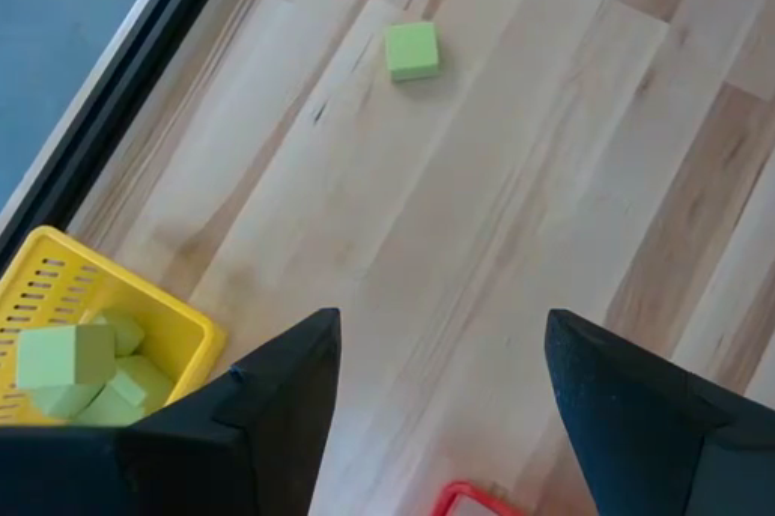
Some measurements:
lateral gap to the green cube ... left: 0.8 centimeters
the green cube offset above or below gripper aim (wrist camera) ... up: 6.9 centimeters
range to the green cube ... 29.8 centimeters
